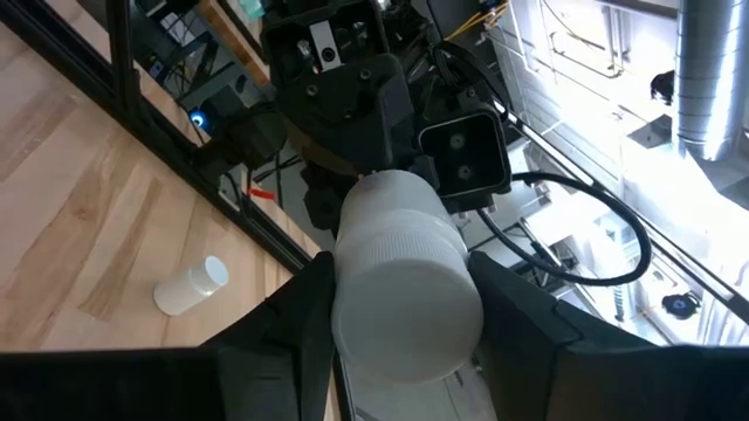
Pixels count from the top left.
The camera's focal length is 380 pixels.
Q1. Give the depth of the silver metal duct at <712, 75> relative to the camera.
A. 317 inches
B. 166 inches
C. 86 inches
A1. C

